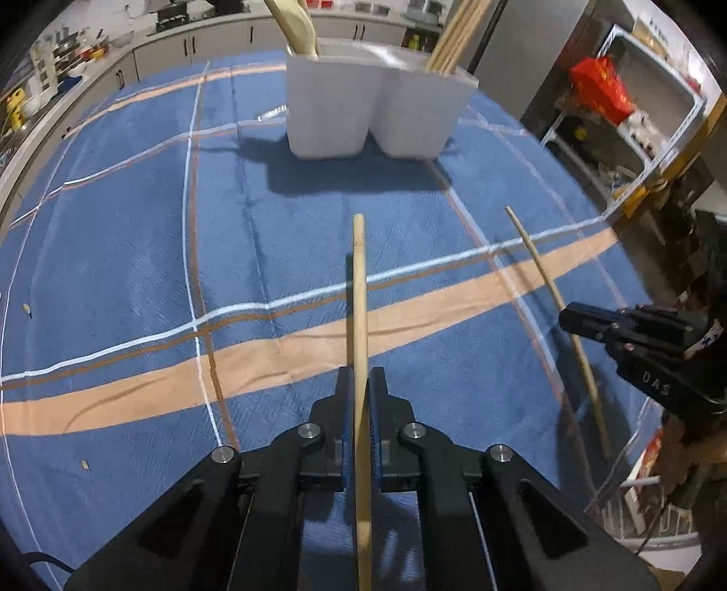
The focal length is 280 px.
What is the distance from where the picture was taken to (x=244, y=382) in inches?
5.16

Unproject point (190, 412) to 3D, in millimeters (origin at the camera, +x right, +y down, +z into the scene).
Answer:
(-89, 56, 117)

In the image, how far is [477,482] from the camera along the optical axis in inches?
2.52

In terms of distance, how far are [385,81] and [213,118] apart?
7.67 inches

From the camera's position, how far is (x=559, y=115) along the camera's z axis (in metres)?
1.03

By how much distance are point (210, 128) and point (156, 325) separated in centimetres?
21.2

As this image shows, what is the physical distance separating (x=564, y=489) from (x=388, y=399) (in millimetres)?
180

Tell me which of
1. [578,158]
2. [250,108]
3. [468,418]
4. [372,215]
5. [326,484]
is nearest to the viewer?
[326,484]

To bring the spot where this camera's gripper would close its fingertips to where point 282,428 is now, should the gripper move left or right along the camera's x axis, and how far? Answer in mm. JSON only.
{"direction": "left", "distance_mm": 39}

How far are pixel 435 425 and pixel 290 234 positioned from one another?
5.80 inches

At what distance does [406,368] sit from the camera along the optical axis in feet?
0.50

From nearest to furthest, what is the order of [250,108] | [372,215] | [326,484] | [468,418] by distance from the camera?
[326,484] → [468,418] → [372,215] → [250,108]

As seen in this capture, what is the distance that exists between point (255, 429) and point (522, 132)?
0.56 metres

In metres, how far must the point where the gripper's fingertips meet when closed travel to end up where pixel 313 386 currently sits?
0.03

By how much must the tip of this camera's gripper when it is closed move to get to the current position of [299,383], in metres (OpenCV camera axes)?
(-0.032, 0.006, 0.008)

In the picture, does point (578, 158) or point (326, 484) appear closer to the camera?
point (326, 484)

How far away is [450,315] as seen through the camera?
0.17 m

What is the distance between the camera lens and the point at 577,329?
0.517 feet

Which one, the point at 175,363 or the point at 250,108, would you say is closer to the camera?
the point at 175,363

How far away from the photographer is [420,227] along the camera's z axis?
0.20 m

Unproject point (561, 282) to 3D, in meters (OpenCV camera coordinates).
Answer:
(0.189, -0.019, 0.216)

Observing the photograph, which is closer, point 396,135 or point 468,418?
point 468,418

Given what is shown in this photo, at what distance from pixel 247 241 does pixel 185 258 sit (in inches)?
1.71

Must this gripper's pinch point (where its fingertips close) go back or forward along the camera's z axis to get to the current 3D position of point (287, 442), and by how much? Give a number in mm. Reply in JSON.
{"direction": "back", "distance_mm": 57}

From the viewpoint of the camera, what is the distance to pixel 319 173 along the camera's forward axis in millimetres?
206

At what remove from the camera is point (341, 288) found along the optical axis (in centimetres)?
16.7

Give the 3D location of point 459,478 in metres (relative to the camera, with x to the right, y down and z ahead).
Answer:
(0.025, 0.045, 0.058)
